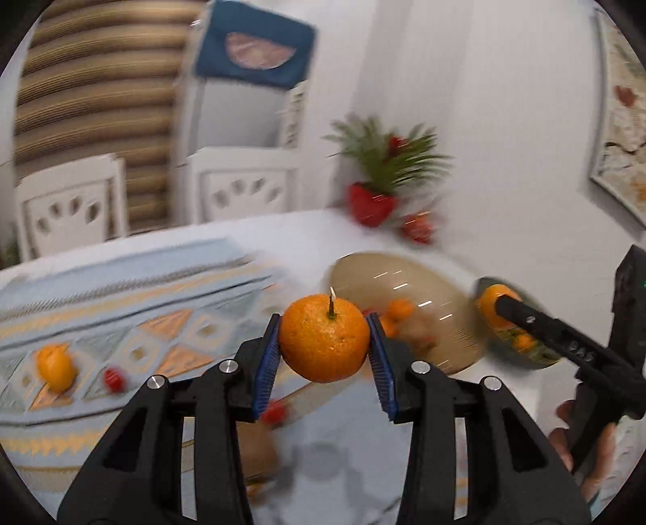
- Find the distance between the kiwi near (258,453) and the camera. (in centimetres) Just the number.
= 14.7
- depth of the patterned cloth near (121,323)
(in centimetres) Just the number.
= 24.1
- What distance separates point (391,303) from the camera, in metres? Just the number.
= 0.399
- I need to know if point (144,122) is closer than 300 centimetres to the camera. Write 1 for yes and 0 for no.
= 1
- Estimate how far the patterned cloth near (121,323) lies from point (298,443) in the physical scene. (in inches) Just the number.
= 10.4
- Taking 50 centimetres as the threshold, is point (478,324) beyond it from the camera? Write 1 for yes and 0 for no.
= 0
